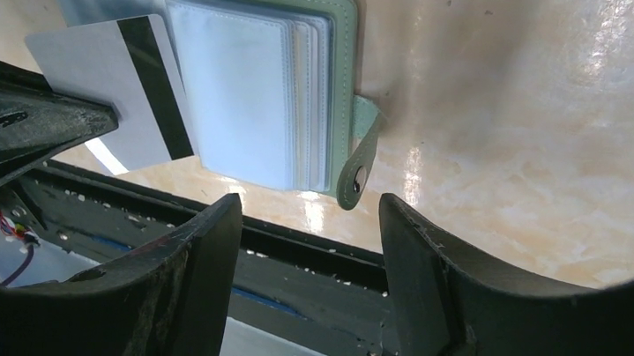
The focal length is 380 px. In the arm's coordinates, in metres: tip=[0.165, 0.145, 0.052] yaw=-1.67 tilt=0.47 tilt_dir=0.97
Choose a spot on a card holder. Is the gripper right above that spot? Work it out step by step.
Card holder: pixel (354, 113)
Going straight down, the gripper lands at: (345, 145)
Offset right in the image ≈ 0.003 m
Offset up in the image ≈ 0.017 m
Image right, in the arm's axes = (cos(yaw), sin(yaw)) = (cos(-1.67), sin(-1.67)) = (-0.099, -0.995)
Image up, in the arm's axes = (-sin(yaw), cos(yaw)) = (0.995, -0.099)
Move = offset right * image right + offset up * image up = 0.003 * (-0.099, -0.995) + 0.017 * (0.995, -0.099) = (0.017, -0.005) m
Goal = tip + move = (0.165, 0.145) + (0.017, -0.005) = (0.182, 0.140) m
Length of the move = sqrt(0.017^2 + (-0.005)^2) = 0.018 m
Lined up (within 0.02 m)? 0.018 < 0.02, so yes
